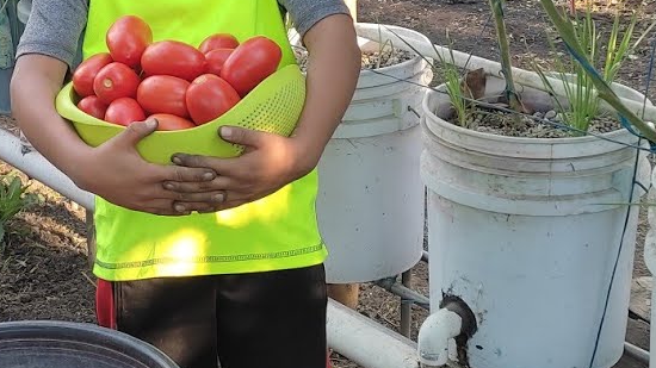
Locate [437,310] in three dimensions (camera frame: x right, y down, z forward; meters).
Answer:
(0.17, 0.20, 2.04)

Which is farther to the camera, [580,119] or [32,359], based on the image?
[580,119]

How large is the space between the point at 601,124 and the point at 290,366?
65cm

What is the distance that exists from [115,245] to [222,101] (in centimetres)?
36

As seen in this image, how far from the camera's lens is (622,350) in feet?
6.63

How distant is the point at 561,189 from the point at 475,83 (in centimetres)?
29

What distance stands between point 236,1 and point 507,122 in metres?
0.62

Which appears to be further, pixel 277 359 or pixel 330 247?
pixel 330 247

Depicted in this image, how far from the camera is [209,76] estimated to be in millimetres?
1333

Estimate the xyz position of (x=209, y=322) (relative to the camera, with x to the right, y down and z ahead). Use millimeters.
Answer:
(-155, 180, 1660)

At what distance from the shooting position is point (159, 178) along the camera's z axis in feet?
4.39

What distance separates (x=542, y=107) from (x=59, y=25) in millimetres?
865

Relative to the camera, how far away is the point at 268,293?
5.34 feet

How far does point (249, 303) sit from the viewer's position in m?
1.63

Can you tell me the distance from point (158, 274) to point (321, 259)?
0.70ft

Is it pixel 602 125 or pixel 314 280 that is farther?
pixel 602 125

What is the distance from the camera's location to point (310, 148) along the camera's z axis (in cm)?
142

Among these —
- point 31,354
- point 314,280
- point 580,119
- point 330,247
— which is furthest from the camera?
point 330,247

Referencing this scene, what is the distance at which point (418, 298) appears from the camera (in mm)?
2367

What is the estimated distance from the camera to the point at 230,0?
1.55 metres

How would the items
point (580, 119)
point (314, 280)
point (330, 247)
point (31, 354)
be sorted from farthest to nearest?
point (330, 247) > point (580, 119) > point (314, 280) > point (31, 354)

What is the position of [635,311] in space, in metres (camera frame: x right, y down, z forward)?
(0.60, 0.25, 2.51)

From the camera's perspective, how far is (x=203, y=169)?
1.33m
